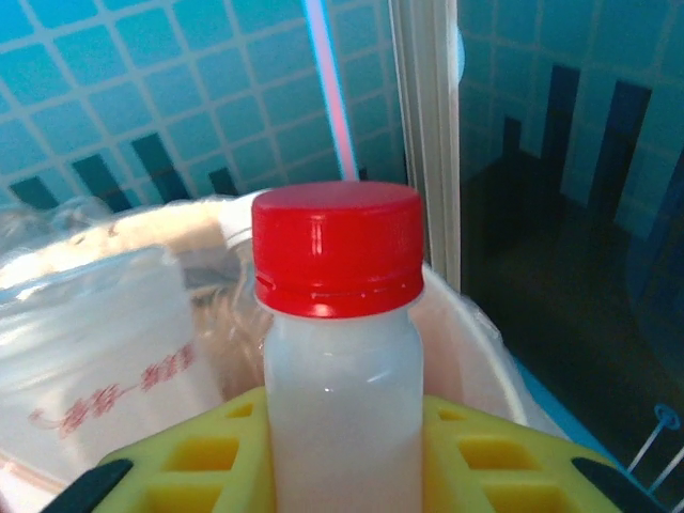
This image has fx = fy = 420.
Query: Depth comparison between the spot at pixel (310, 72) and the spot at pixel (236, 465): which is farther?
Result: the spot at pixel (310, 72)
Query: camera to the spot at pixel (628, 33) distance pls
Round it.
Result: 0.20 metres
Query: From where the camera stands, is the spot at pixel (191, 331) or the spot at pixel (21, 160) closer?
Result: the spot at pixel (191, 331)
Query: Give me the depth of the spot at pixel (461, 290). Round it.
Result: 0.51 metres
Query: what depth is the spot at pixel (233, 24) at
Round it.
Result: 0.29 metres
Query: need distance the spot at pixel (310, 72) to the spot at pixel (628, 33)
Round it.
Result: 0.21 metres
